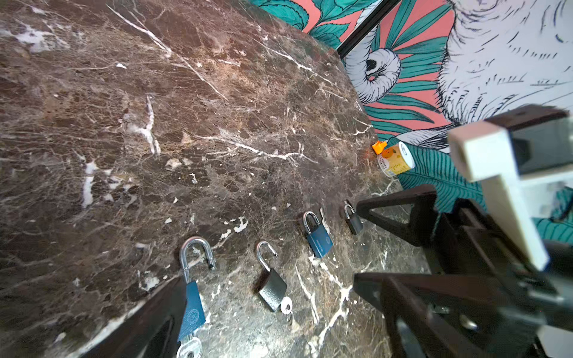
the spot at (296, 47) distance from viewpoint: 0.528 m
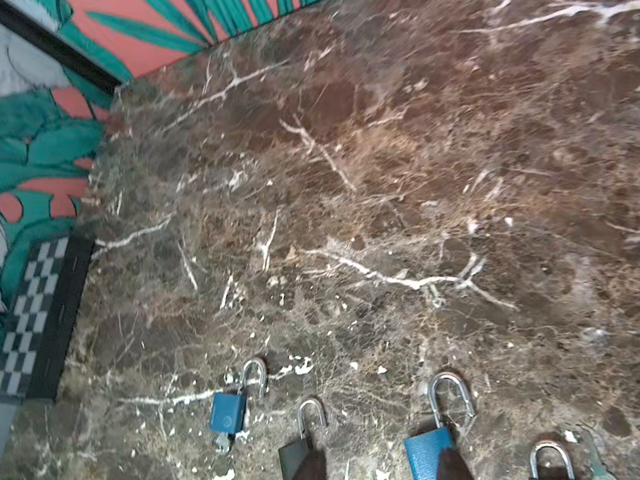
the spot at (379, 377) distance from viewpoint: 0.299 m
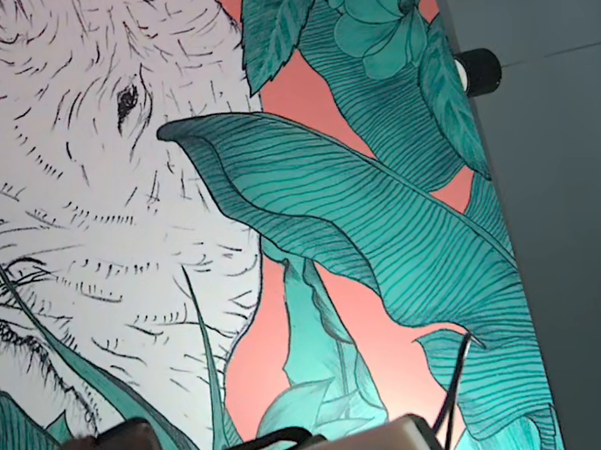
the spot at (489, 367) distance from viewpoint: 0.914 m
